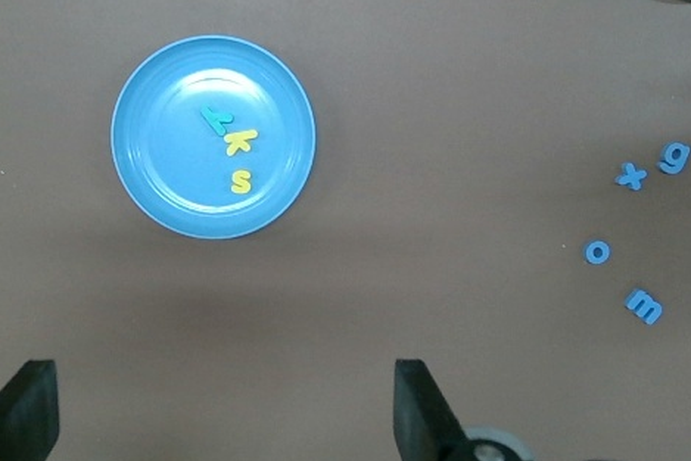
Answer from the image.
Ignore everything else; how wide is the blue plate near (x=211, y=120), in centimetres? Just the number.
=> 19.6
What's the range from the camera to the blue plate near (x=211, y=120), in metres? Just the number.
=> 0.566
